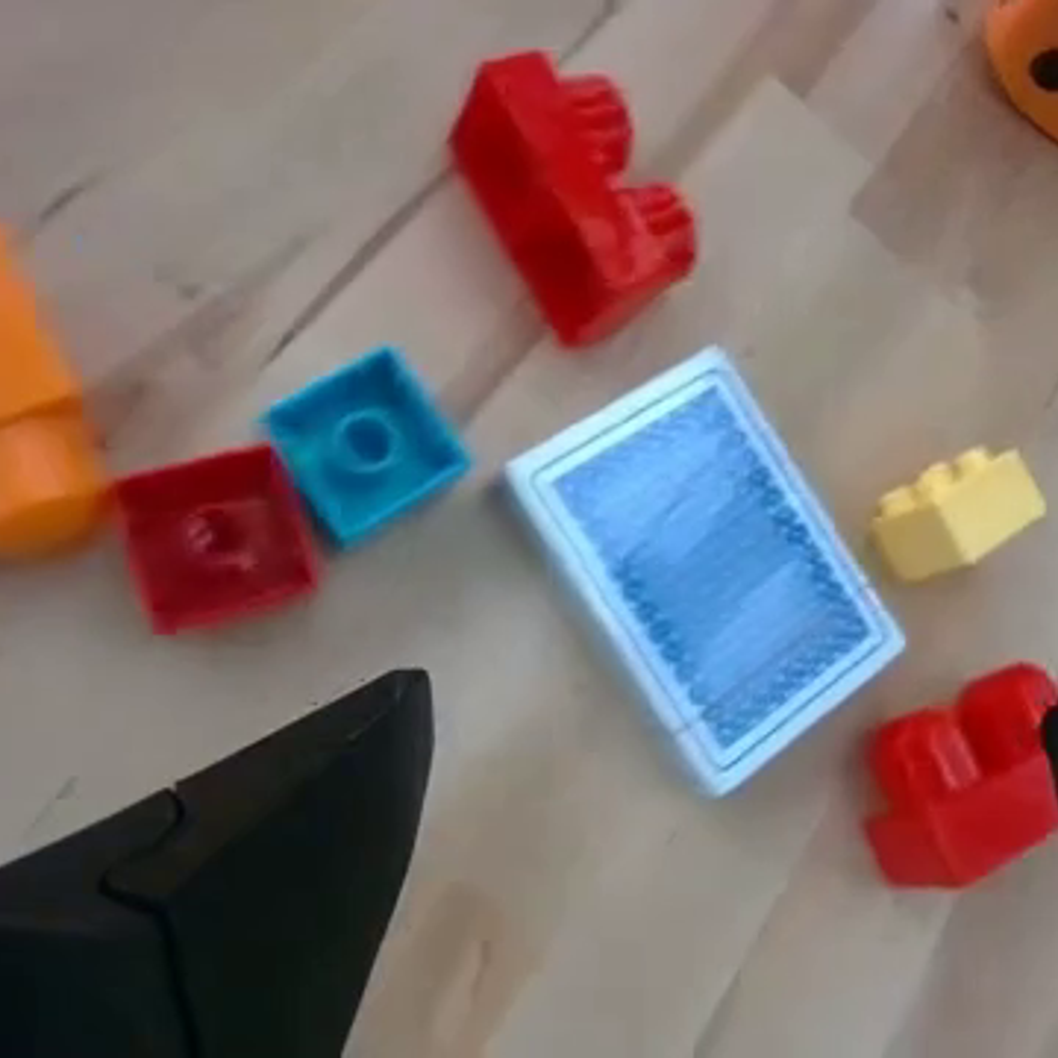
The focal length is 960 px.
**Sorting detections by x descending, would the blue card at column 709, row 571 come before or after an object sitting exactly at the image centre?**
before

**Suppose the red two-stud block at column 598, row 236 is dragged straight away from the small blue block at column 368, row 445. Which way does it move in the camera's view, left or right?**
right

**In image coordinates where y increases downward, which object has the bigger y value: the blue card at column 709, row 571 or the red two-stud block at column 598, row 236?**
the blue card

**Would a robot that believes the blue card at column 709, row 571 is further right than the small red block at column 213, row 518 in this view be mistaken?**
no

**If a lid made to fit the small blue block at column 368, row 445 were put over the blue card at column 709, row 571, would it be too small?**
yes

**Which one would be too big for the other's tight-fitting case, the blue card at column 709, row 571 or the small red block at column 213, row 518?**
the blue card

